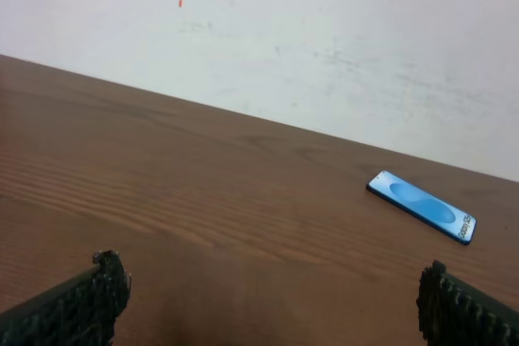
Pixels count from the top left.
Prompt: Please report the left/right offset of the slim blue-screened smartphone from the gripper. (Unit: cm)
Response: 24.3 to the right

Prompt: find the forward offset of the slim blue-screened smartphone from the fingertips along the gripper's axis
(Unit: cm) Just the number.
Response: 30.3

